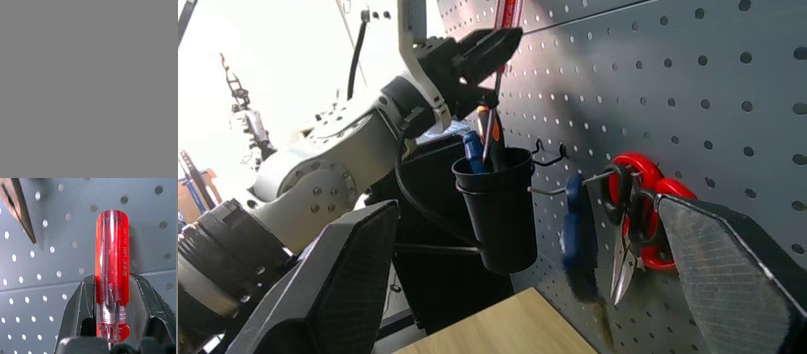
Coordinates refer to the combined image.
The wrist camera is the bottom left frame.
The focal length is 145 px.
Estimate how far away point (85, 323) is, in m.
0.063
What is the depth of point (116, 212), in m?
0.101
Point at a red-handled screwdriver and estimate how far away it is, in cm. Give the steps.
Location: (112, 270)
Opposite edges: (111, 210), (112, 343)
Apparent size = √((112 − 111)² + (343 − 210)²) = 133 px
True size ≈ 9.1 cm
Depth = focal length × true size ÷ apparent size = 145 × 9.1 ÷ 133 = 9.9 cm
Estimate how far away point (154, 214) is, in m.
0.110
